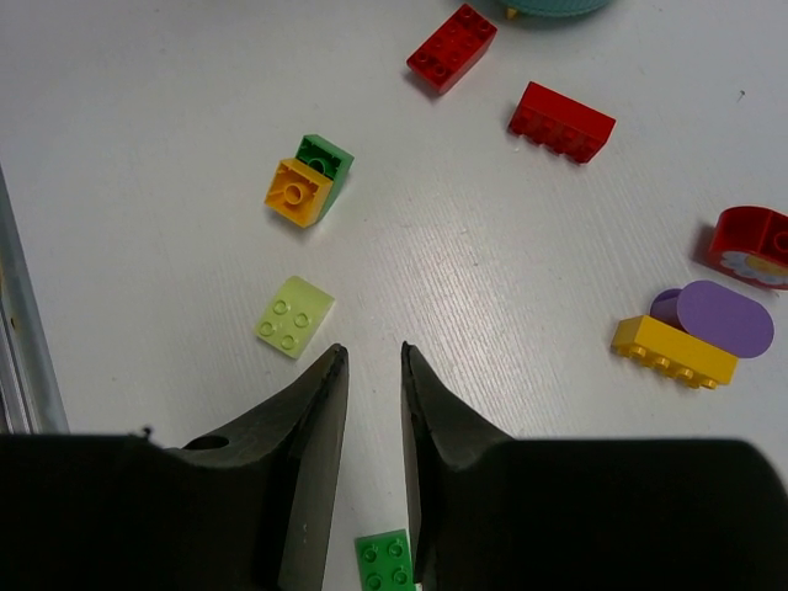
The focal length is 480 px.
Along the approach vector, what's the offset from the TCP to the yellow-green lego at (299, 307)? In the gripper's forward direction, the gap from the tips to the yellow-green lego at (299, 307) measures 11.0 centimeters.
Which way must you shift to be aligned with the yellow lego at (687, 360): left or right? From the hand's current position, the yellow lego at (687, 360) is to the right.
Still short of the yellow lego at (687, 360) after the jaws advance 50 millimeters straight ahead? yes
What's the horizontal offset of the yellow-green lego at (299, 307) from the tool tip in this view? The lateral shift required before the jaws line up with the yellow-green lego at (299, 307) is 5.5 centimeters to the left.
